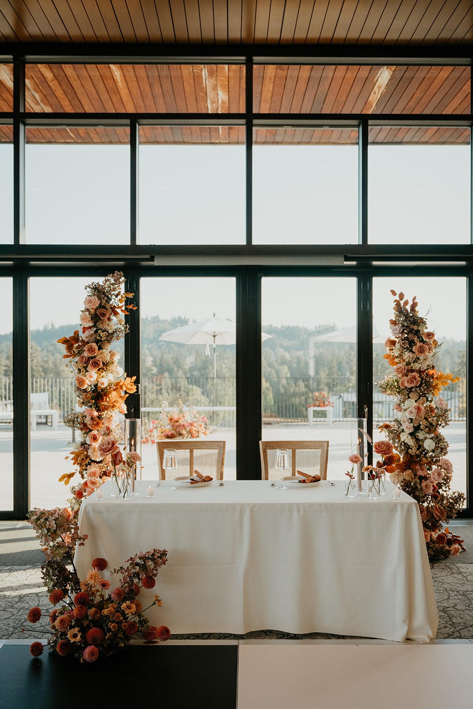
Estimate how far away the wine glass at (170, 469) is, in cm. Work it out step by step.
Edge pixels: (169, 449), (169, 489)
True size: about 25.6 cm
Size in pixels = 489 - 449 = 40 px
Focal length: about 510 px
Depth = focal length * true size / size in pixels = 510 * 25.6 / 40 = 326.4 cm
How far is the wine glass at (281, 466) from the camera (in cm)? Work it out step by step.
Edge pixels: (282, 449), (282, 489)
True size: about 25.0 cm
Size in pixels = 489 - 449 = 40 px
Depth = focal length * true size / size in pixels = 510 * 25.0 / 40 = 318.8 cm
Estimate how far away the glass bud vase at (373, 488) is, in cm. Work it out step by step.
Edge pixels: (374, 474), (373, 499)
True size: about 15.5 cm
Size in pixels = sqrt((374 - 373)^2 + (499 - 474)^2) = 25 px
Depth = focal length * true size / size in pixels = 510 * 15.5 / 25 = 316.2 cm
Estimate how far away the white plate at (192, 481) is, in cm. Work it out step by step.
Edge pixels: (173, 482), (215, 480)
True size: about 27.5 cm
Size in pixels = sqrt((215 - 173)^2 + (482 - 480)^2) = 42 px
Depth = focal length * true size / size in pixels = 510 * 27.5 / 42 = 333.9 cm
